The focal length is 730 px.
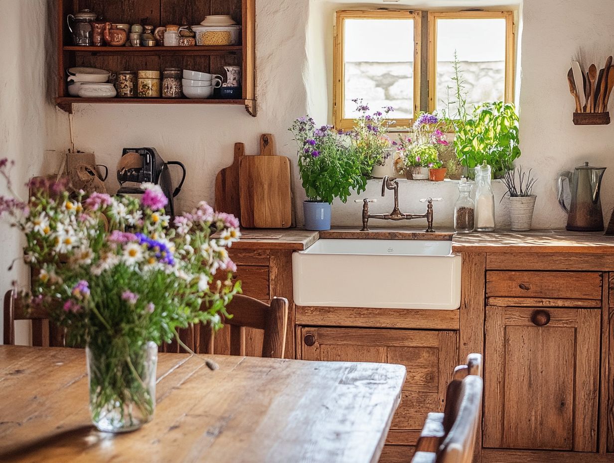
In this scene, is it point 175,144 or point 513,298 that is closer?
point 513,298

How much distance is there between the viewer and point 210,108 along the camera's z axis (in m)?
3.53

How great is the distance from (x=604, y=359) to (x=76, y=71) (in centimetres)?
258

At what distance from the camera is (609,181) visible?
3.35 meters

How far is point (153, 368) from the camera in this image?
4.36 ft

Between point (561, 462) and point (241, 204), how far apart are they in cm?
175

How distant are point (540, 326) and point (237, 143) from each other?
1601mm

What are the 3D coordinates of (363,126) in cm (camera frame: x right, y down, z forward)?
(27, -50, 350)

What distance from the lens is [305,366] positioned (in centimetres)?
176

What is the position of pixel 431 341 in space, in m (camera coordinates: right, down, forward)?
(0.49, 0.43, 2.86)

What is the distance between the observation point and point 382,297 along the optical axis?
287cm

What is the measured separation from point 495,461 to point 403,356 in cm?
54

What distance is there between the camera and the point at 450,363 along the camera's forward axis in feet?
9.40

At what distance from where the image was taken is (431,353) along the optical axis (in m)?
2.87

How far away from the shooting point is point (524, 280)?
2805 millimetres

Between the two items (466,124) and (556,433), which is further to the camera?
(466,124)

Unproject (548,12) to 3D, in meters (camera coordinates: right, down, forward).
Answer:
(1.09, -0.99, 3.31)

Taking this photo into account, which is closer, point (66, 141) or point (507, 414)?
point (507, 414)

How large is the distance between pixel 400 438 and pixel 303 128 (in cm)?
142

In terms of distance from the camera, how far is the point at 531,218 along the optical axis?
333cm

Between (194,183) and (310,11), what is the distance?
38.8 inches
